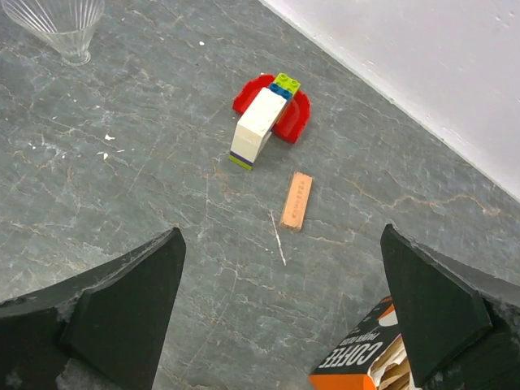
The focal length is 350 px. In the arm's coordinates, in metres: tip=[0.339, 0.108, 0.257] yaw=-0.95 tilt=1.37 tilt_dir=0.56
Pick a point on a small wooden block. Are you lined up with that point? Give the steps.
Small wooden block: pixel (301, 186)
Spot straight below the gripper: (216, 316)
Gap right in the image: about 0.089 m
Gap up in the image: about 0.157 m
Image right, in the arm's axes = (cos(yaw), sin(yaw)) = (cos(-0.95), sin(-0.95)) = (0.582, -0.813)
Image up, in the arm's axes = (-sin(yaw), cos(yaw)) = (0.813, 0.582)
Move = gap right * image right + gap up * image up = 0.089 * (0.582, -0.813) + 0.157 * (0.813, 0.582) = (0.179, 0.019) m
New position = tip + move = (0.339, 0.108) + (0.179, 0.019) = (0.518, 0.127) m
Length of the move = sqrt(0.179^2 + 0.019^2) = 0.180 m
Lined up (within 0.02 m)? 0.180 >= 0.02, so no
